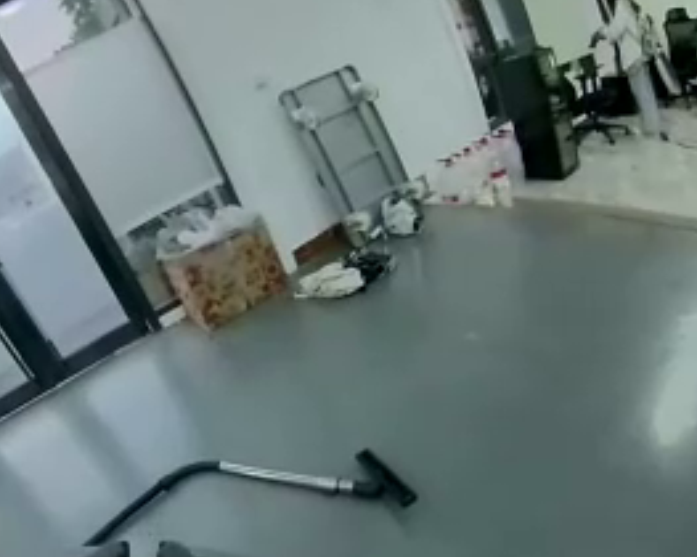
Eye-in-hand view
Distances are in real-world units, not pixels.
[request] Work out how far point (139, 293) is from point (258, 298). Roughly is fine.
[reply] 0.8 metres.
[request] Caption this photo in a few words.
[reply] Vacuum hose on an office floor
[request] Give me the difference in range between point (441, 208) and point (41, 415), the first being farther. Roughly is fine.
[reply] 1.3 metres.
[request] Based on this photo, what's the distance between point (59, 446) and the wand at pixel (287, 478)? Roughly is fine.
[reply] 1.3 metres.
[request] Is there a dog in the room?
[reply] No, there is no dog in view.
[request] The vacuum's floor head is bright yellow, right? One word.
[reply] Black
